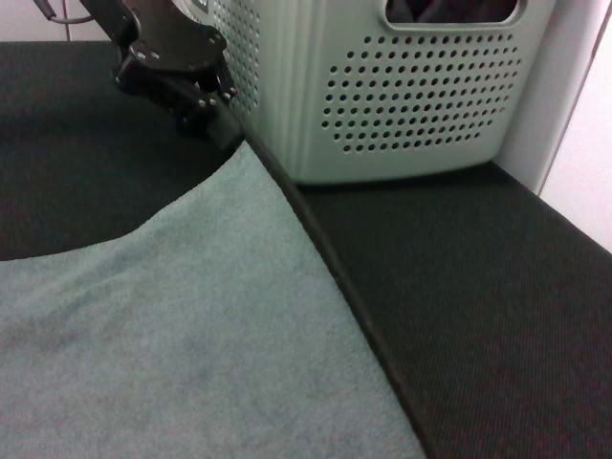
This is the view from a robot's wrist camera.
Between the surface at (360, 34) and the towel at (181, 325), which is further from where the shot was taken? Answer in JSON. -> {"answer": "surface at (360, 34)"}
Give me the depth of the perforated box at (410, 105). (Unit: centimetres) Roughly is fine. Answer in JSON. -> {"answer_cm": 43}
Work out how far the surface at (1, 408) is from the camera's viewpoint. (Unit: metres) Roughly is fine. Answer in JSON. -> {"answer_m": 0.27}
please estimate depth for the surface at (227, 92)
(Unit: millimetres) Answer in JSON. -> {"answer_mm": 437}
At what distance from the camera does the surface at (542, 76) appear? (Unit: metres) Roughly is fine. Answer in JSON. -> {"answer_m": 0.48}
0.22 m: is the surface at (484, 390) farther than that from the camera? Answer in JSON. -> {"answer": true}
